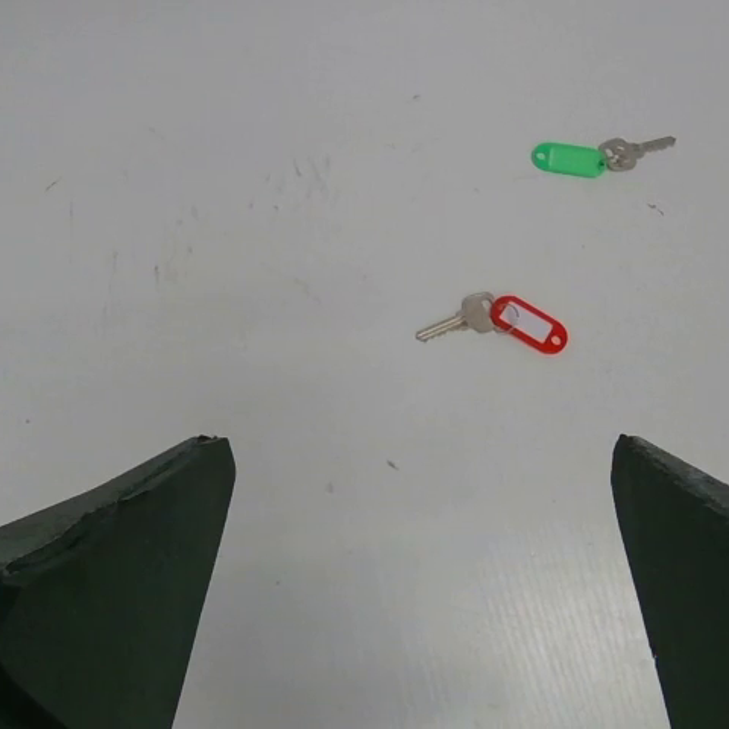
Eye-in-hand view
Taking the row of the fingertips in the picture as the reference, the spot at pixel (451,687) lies below it.
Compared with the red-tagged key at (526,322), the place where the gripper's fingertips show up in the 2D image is lower.
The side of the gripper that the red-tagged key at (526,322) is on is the right.
